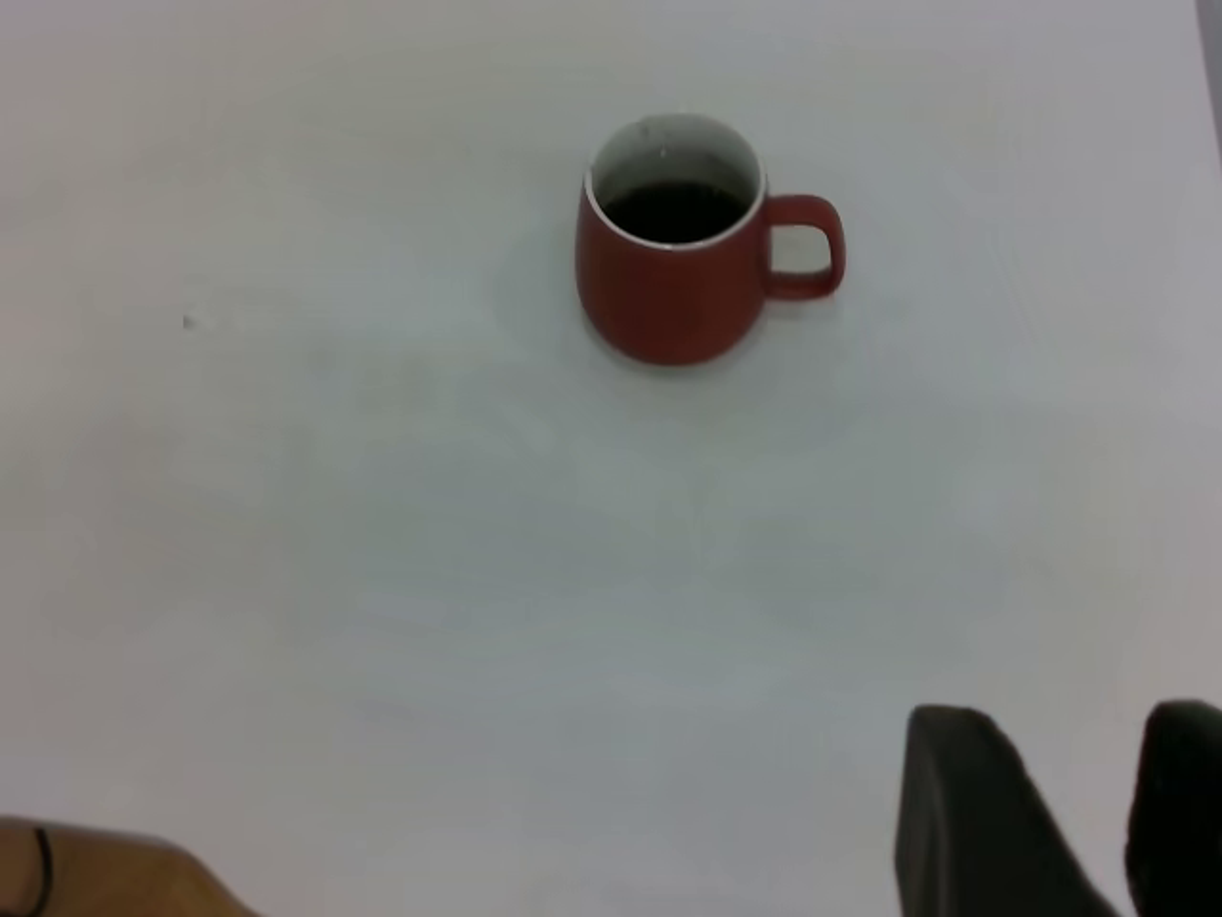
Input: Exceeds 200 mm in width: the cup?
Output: No.
